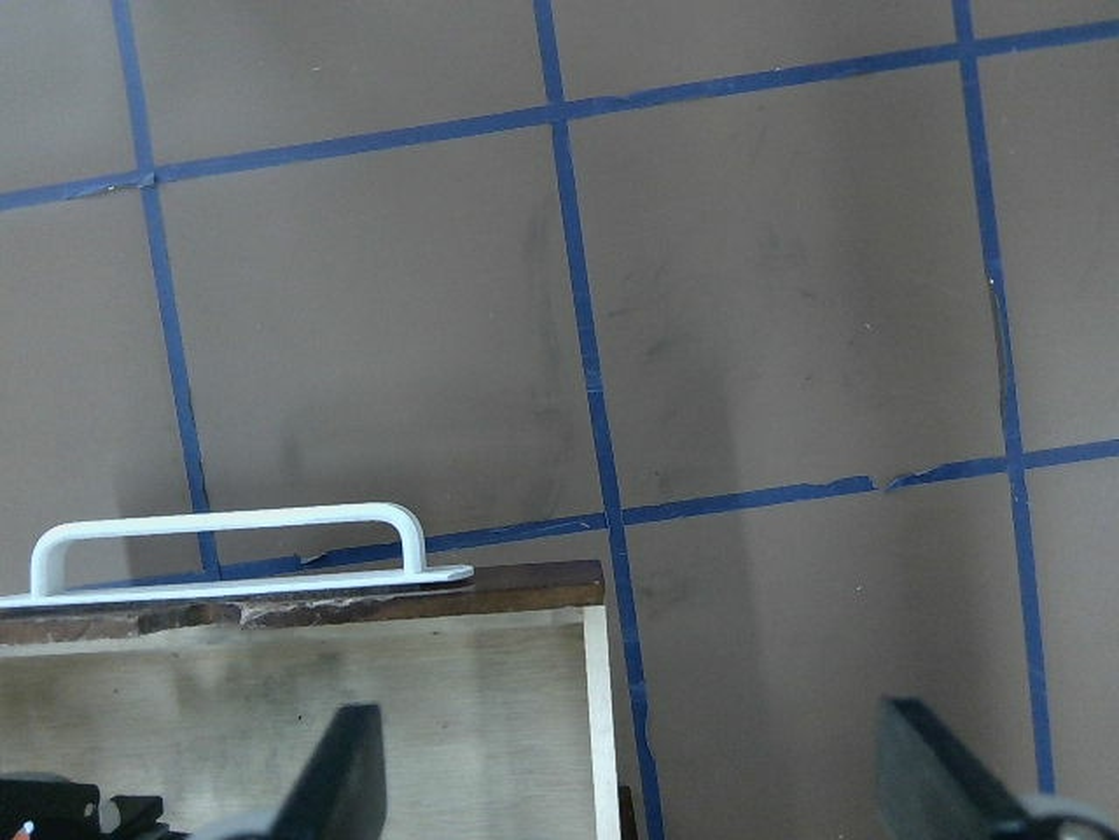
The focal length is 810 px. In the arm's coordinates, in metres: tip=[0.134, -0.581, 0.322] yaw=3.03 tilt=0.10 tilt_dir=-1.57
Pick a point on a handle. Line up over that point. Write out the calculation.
Handle: at (48, 559)
Where the gripper would land: (595, 516)
Offset right in the picture ≈ -0.235 m
Offset up in the picture ≈ 0.005 m (measured parallel to the ground, though from here the point appears below the landing spot)
Picture right, in the arm's axes = (cos(yaw), sin(yaw)) = (cos(3.03), sin(3.03)) = (-0.994, 0.111)
Picture up, in the arm's axes = (-sin(yaw), cos(yaw)) = (-0.111, -0.994)
Move = offset right × picture right + offset up × picture up = -0.235 × (-0.994, 0.111) + 0.005 × (-0.111, -0.994) = (0.233, -0.031) m
Target = tip + move = (0.134, -0.581) + (0.233, -0.031) = (0.367, -0.612) m
Distance to move = √(0.233² + (-0.031)²) = 0.235 m
Lined up already (within 0.02 m)? 0.235 ≥ 0.02, so no
